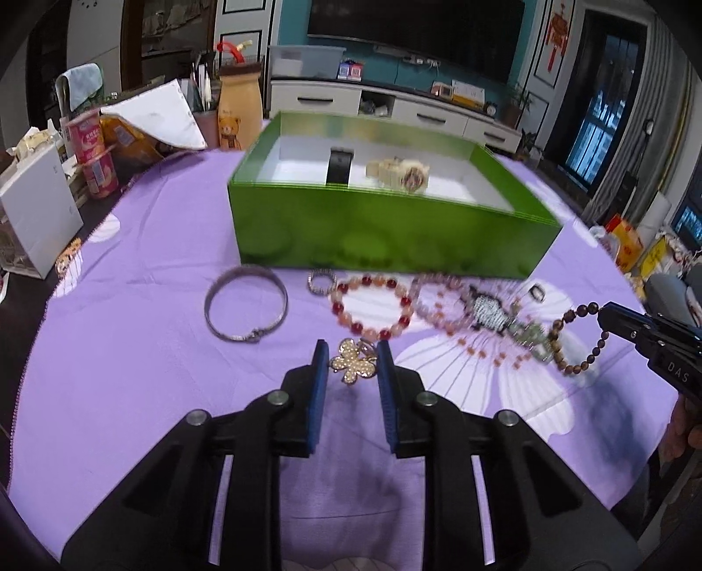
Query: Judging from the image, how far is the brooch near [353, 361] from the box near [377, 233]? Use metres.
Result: Straight line: 0.10 metres.
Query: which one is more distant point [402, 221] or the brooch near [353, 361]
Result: Point [402, 221] is further.
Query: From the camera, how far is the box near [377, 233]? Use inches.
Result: Its depth is about 7 inches.
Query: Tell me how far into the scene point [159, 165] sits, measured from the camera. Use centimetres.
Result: Somewhere near 30 centimetres.
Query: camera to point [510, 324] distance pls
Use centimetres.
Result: The depth is 20 centimetres.
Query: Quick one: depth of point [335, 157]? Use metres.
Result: Around 0.22 metres.
